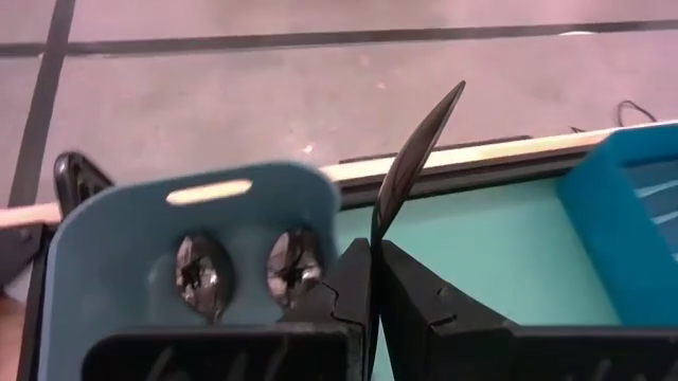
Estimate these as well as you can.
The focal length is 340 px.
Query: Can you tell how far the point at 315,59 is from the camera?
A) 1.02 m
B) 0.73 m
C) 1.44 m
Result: C
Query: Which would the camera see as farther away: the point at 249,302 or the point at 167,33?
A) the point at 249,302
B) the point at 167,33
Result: B
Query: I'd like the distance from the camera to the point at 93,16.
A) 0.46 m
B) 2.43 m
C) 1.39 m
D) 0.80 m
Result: C
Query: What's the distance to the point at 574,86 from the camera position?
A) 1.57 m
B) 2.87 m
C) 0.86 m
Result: A
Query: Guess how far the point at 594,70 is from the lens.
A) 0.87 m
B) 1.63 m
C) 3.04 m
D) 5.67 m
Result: B
